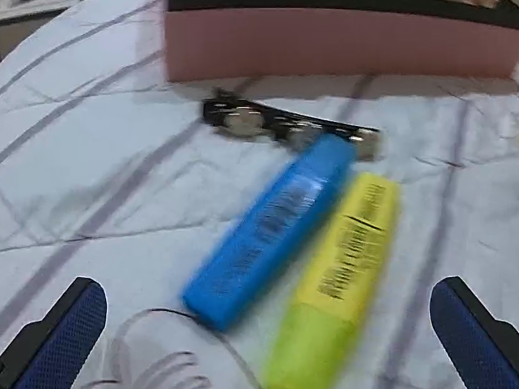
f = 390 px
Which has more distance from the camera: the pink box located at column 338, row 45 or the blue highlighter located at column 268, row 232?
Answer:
The pink box is the more distant one.
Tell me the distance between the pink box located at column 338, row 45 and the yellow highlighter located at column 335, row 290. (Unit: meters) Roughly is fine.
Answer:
It's about 0.16 meters.
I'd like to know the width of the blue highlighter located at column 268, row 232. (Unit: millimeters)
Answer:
Maybe 25 millimeters.
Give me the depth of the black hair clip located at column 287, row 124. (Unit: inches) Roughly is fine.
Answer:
Approximately 7 inches.
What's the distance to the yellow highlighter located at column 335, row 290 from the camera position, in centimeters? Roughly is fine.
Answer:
Estimated at 13 centimeters.
